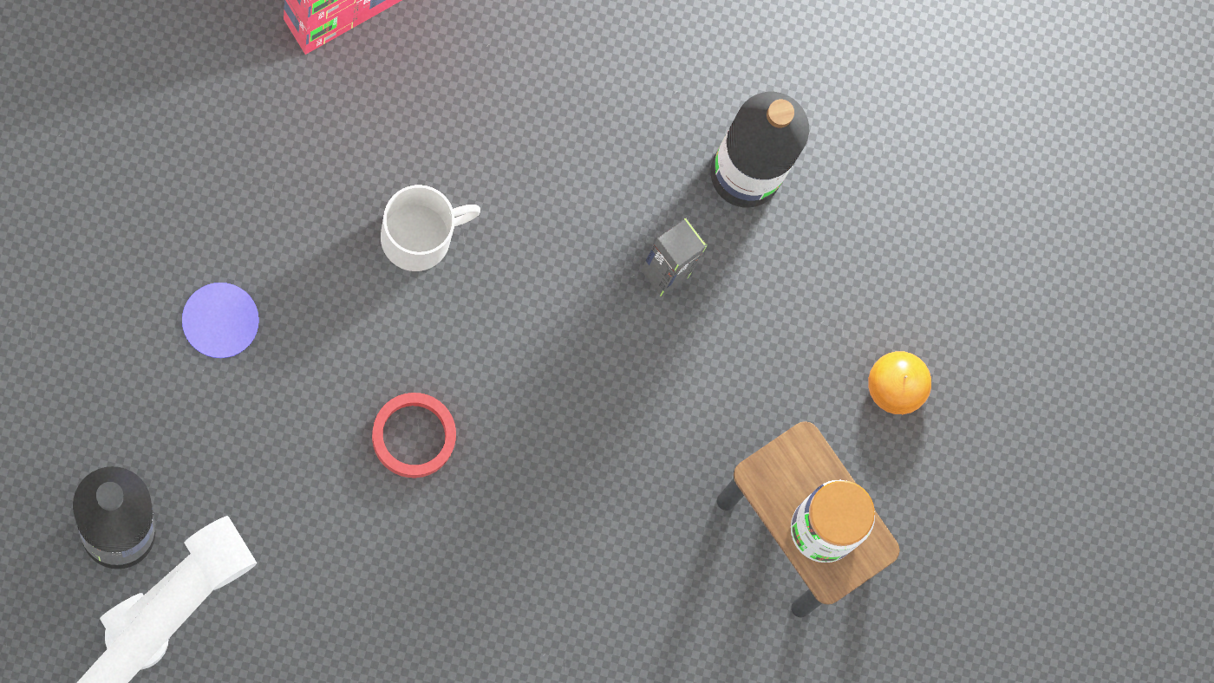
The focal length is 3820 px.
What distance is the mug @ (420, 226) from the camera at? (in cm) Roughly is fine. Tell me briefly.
The camera is 463 centimeters from the mug @ (420, 226).

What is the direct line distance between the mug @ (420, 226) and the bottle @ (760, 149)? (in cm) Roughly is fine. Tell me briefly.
The distance is about 46 centimeters.

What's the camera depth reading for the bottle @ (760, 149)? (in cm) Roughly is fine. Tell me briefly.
Close to 443 centimeters.

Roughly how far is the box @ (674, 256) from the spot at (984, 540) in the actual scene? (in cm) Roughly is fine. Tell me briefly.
Approximately 54 centimeters.

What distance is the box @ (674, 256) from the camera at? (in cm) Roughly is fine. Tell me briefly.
About 447 centimeters from the camera.

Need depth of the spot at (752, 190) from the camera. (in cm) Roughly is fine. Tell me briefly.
About 458 centimeters.

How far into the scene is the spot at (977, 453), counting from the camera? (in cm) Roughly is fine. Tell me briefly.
I'd estimate 465 centimeters.

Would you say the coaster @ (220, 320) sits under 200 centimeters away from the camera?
No

